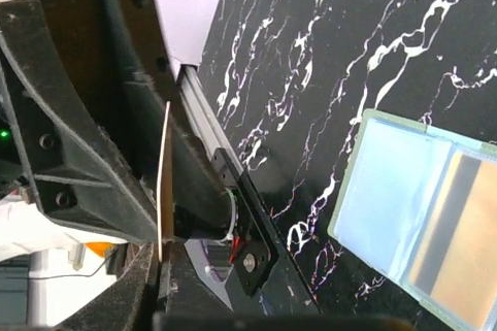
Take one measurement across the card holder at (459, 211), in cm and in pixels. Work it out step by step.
Physical size ~ 10.3 cm
Edges: (441, 319), (492, 145)
Size in pixels = sqrt((492 - 441)**2 + (319 - 145)**2) = 181 px
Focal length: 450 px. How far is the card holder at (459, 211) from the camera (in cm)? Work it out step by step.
Distance from the camera = focal length * physical size / size in pixels = 450 * 10.3 / 181 = 25.6 cm
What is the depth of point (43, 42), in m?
0.184
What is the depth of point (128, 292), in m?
0.096
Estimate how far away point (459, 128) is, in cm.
26.5
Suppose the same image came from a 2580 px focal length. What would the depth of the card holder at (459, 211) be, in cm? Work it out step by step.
Distance from the camera = focal length * physical size / size in pixels = 2580 * 10.3 / 181 = 146.8 cm
